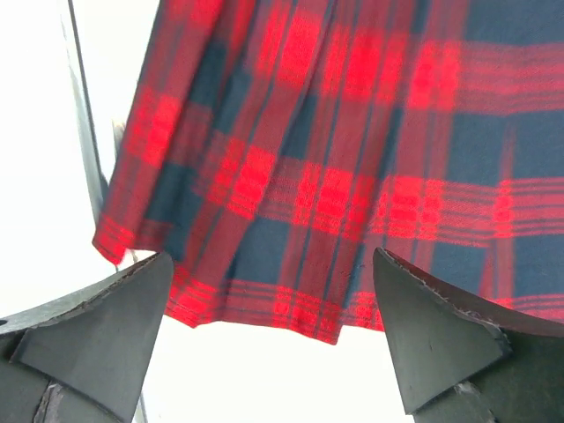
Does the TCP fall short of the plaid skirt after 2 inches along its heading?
yes

